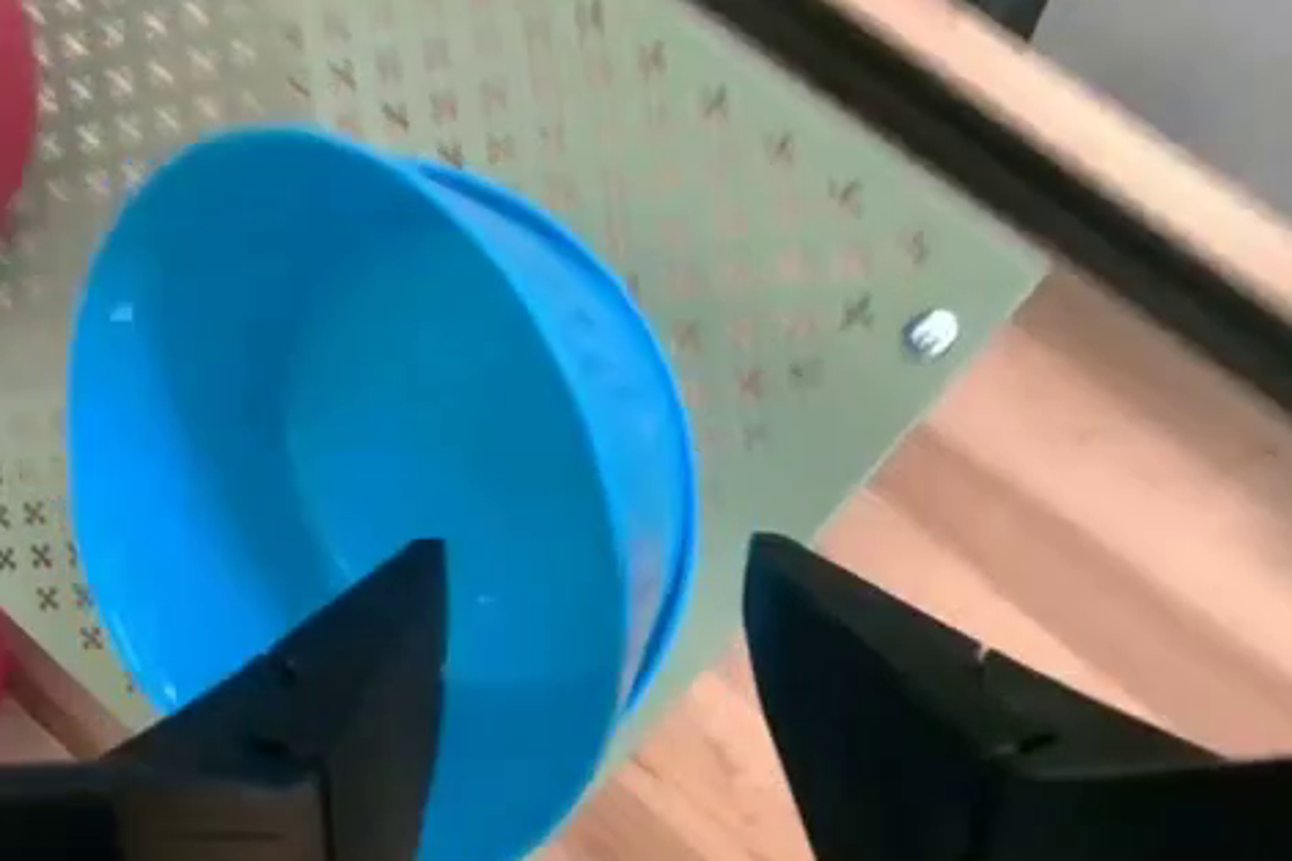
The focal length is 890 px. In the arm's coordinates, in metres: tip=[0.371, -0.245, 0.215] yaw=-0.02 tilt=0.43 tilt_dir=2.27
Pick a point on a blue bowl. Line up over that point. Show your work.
Blue bowl: at (375, 378)
Where the gripper would land: (642, 532)
Error right in the picture ≈ -0.064 m
Error up in the picture ≈ 0.024 m
Picture right, in the arm's axes = (cos(yaw), sin(yaw)) = (cos(-0.02), sin(-0.02)) = (1.000, -0.020)
Picture up, in the arm's axes = (-sin(yaw), cos(yaw)) = (0.020, 1.000)
Move = error right × picture right + error up × picture up = -0.064 × (1.000, -0.020) + 0.024 × (0.020, 1.000) = (-0.064, 0.025) m
New position = tip + move = (0.371, -0.245) + (-0.064, 0.025) = (0.307, -0.220) m
Distance to move = √((-0.064)² + 0.025²) = 0.069 m
Already lined up (within 0.02 m)? 0.069 ≥ 0.02, so no
